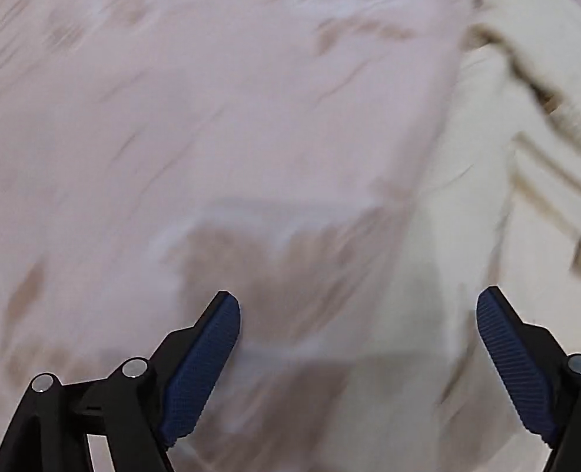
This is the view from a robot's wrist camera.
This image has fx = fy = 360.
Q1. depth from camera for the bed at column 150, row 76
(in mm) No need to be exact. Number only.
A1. 148

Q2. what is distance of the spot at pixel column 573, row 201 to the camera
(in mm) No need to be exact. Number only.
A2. 161

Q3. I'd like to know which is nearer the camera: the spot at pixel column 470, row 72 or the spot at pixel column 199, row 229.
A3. spot at pixel column 199, row 229

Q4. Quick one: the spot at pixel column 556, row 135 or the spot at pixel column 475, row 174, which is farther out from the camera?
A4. spot at pixel column 556, row 135

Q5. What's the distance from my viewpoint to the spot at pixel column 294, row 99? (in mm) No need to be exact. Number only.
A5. 164

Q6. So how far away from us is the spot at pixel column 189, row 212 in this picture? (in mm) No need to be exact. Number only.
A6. 135

